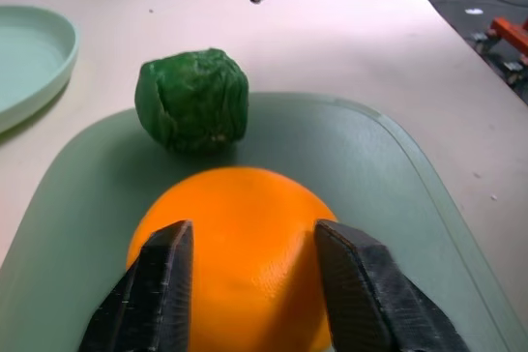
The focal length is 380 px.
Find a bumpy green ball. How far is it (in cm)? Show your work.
Pixel: (191, 95)
Opposite edges: (136, 111), (248, 95)
Span in the image = √((248 - 136)² + (111 - 95)²) = 113 px
Actual span ≈ 5.8 cm
Depth = focal length · actual span / span in the image = 380 · 5.8 / 113 = 19.5 cm
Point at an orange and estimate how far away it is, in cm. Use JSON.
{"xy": [258, 310], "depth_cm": 9.4}
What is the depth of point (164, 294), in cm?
6.9
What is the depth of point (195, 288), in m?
0.097
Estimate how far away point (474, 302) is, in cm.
14.4
